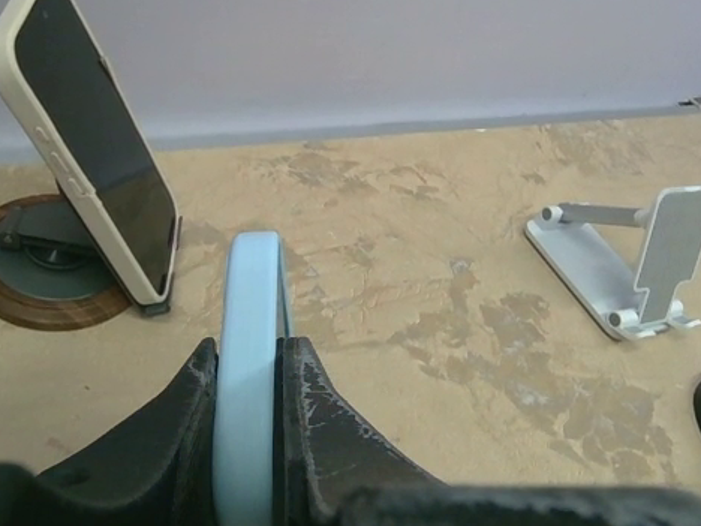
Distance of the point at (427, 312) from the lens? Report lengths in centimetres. 40 centimetres
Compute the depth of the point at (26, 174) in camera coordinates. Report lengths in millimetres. 366 millimetres
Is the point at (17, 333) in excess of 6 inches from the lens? Yes
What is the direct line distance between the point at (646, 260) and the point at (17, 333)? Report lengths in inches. 14 inches
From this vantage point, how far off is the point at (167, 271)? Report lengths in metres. 0.33 metres
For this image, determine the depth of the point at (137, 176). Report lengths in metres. 0.31 metres
